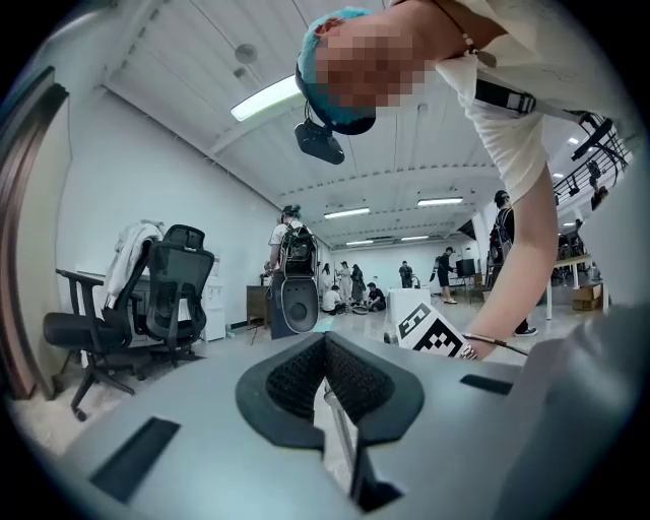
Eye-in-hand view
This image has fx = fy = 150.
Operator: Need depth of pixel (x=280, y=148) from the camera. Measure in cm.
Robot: 236.0 cm or so.
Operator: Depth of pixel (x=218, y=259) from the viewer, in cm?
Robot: About 209.1 cm.
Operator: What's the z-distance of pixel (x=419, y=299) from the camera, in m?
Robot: It's roughly 2.840 m from the lens.
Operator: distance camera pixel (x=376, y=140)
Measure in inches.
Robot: It's about 88.0 in away.
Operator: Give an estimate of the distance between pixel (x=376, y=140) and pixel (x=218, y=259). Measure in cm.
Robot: ~331.0 cm
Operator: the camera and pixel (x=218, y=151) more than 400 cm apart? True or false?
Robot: False
